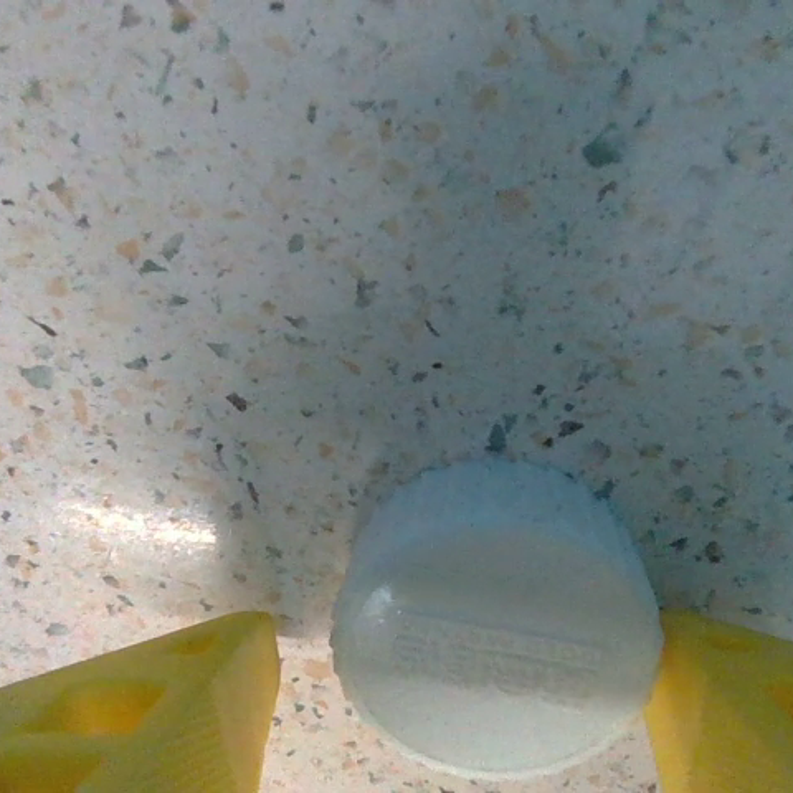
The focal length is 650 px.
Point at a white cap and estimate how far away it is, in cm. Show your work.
Location: (498, 640)
Edges: (345, 582), (656, 659)
Apparent size = sqrt((656 - 345)**2 + (659 - 582)**2) = 320 px
Actual size ~ 3.9 cm
Distance from the camera = focal length * actual size / apparent size = 650 * 3.9 / 320 = 7.9 cm
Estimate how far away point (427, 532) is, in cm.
7.5
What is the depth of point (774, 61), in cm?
6.7
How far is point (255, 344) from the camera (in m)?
0.083
